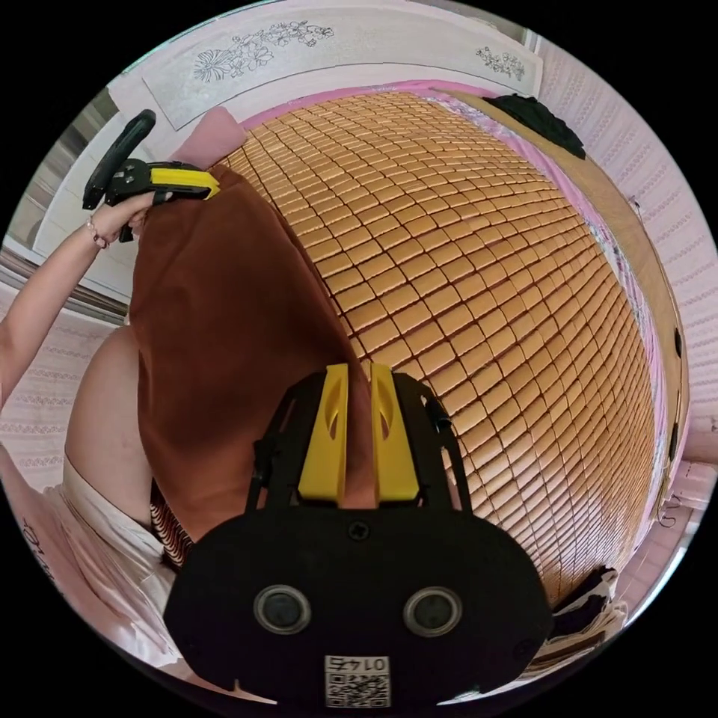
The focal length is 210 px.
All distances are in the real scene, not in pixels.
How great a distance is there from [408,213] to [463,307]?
15.6 cm

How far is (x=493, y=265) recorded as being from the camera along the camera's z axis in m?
0.233

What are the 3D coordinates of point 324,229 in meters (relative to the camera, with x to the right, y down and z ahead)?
(-0.050, -0.188, 0.246)

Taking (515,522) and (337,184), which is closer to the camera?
(515,522)

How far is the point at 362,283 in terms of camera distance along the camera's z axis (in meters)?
0.238

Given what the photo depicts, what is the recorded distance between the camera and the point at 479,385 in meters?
0.222

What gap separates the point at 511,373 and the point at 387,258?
0.213 m

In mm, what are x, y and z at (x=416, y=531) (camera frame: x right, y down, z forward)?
(15, 43, 44)

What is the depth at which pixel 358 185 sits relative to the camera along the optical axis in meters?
0.255

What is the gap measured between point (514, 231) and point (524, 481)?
37.6cm

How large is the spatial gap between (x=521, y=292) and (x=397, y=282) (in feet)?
0.596

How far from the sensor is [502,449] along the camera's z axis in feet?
0.703

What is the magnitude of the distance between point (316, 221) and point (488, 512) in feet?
1.515

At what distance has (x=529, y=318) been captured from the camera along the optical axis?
22.6 cm

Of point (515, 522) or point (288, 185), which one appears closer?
point (515, 522)

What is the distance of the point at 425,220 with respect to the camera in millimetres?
243

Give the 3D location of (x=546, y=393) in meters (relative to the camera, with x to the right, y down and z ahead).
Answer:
(0.254, 0.035, 0.217)

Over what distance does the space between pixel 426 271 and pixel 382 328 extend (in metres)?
0.095

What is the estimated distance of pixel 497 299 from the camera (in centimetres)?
22.9

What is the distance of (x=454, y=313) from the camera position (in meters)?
0.229
